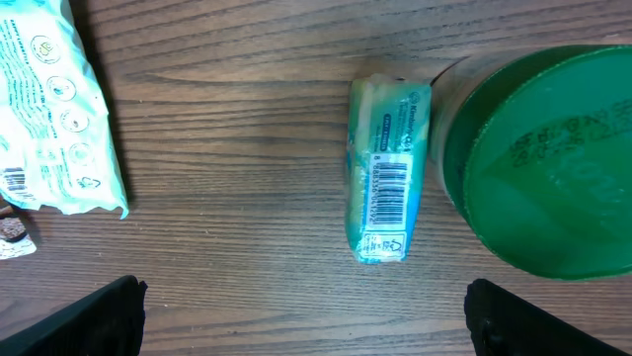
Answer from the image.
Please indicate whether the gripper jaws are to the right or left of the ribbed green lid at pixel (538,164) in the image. left
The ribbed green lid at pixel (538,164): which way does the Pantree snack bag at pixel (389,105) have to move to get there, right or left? right
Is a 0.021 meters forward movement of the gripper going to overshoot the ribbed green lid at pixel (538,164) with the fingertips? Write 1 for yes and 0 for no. 1
